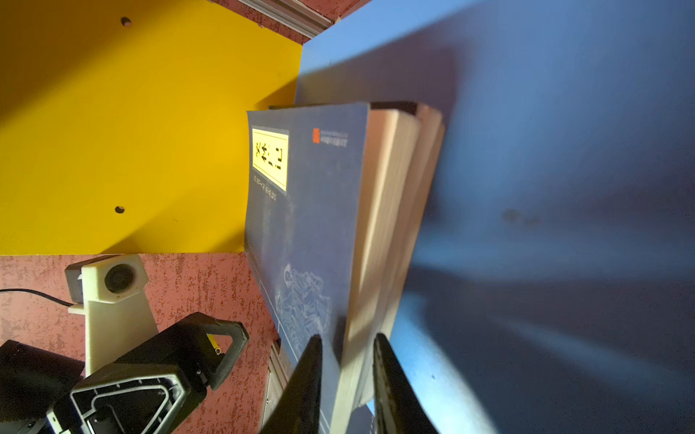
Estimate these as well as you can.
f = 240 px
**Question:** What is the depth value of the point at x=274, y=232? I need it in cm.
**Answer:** 17.1 cm

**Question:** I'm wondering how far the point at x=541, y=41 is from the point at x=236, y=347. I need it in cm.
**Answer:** 24.9 cm

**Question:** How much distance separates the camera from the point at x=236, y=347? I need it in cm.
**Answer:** 20.2 cm

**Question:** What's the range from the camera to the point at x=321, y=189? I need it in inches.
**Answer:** 4.2 in

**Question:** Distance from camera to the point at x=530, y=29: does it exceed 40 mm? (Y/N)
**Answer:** Y

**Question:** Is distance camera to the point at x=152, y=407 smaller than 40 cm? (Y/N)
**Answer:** Y

